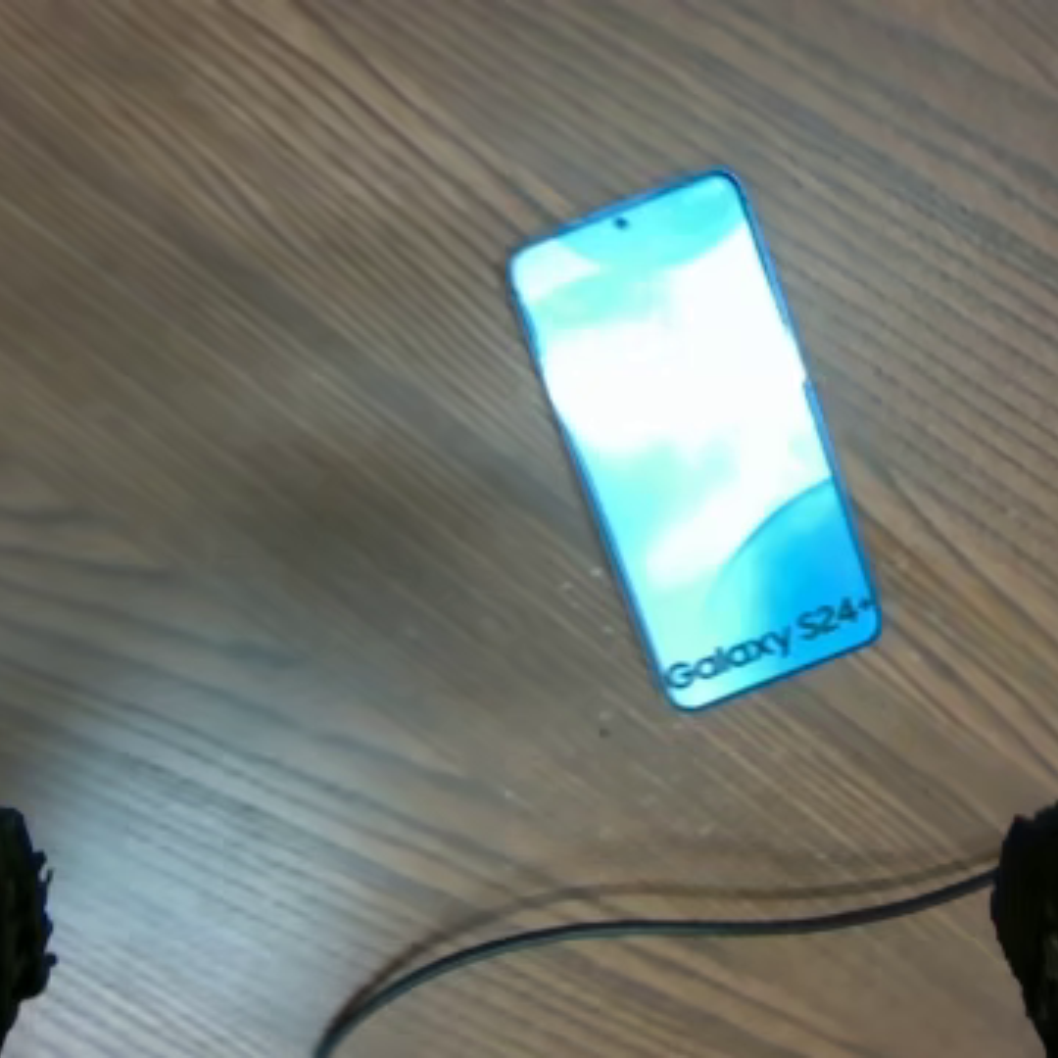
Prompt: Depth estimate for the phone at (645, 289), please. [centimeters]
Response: 28.5 centimeters

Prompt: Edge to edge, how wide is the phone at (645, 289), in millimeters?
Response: 76 millimeters

